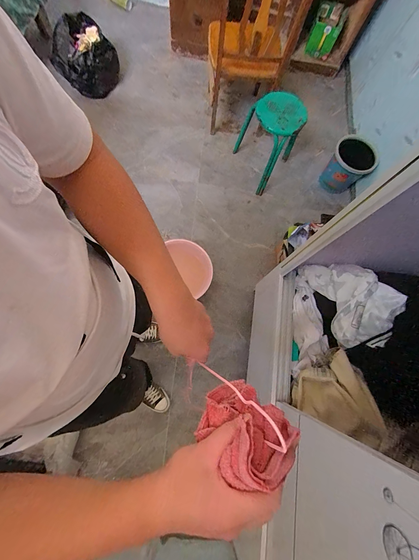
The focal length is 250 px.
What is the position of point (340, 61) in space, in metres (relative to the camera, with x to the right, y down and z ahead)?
(0.899, -1.503, 1.731)

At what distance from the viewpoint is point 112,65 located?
1558mm

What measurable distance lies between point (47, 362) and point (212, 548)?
47.95 inches

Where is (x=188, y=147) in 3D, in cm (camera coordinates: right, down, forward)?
(-14.2, -88.0, 166.7)

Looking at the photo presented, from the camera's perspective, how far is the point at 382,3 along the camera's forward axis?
135.5 centimetres

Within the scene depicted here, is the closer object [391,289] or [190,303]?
[190,303]

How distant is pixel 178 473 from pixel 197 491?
28 millimetres

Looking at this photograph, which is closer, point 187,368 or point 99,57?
point 187,368

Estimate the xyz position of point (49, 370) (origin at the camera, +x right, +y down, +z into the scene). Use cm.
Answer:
(-17.5, 9.9, 27.6)

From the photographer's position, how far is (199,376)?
134.1cm

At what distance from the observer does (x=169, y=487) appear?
262 millimetres

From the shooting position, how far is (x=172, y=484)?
0.264 meters

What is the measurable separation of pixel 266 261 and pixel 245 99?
1.032 metres

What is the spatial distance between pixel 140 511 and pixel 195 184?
154.8cm

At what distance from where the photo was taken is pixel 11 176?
204 mm

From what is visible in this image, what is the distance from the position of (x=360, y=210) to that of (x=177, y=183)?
1229mm

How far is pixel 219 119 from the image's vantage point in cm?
167.9

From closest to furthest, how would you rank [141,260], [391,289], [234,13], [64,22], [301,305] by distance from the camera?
[141,260] < [391,289] < [301,305] < [234,13] < [64,22]

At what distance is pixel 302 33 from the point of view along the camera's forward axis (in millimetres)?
1624

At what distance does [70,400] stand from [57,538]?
14.9 centimetres

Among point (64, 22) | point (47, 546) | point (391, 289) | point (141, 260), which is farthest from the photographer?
point (64, 22)

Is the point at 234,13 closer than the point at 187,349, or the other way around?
the point at 187,349

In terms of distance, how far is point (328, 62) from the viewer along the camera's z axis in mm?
1798
